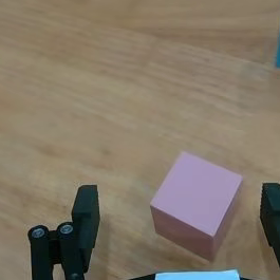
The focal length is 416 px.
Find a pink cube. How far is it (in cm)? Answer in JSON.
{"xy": [196, 204], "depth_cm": 17.1}
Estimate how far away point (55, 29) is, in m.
0.307
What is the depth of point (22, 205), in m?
0.211
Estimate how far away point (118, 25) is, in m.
0.303
